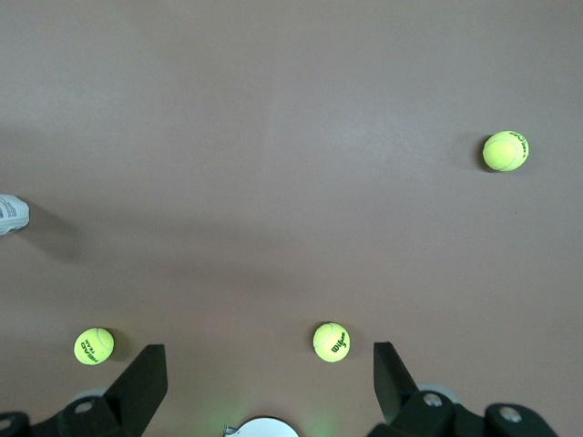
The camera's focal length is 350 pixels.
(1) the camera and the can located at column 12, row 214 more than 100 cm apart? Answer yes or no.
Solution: no
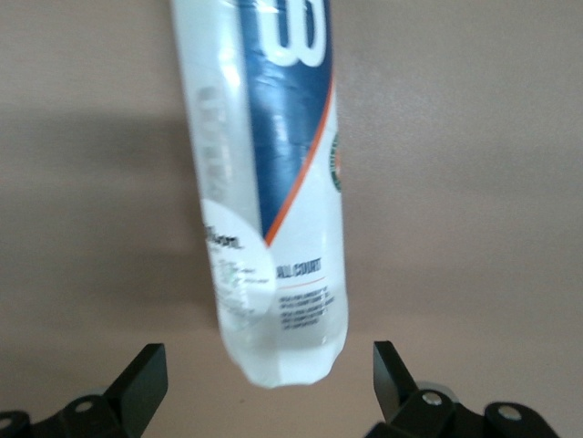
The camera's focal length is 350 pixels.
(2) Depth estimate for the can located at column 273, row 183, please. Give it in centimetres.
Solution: It's roughly 15.5 cm from the lens.
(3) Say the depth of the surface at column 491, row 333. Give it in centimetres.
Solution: It's 27.1 cm away.
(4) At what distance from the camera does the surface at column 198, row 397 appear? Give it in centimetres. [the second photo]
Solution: It's 26.4 cm away.
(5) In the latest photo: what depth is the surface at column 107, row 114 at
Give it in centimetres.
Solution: Roughly 20.8 cm from the viewpoint.
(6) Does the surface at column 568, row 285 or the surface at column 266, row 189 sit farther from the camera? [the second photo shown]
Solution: It's the surface at column 568, row 285.
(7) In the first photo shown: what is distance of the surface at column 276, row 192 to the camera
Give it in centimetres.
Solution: It's roughly 66.0 cm from the lens.
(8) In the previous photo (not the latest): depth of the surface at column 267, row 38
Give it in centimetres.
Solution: I'd estimate 62.1 cm.
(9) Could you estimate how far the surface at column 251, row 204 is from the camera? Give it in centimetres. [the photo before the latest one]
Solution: The depth is 66.5 cm.
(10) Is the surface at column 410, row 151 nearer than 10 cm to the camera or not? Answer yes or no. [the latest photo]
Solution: no
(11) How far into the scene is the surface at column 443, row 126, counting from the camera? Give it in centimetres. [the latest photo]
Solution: Estimated at 22.5 cm.
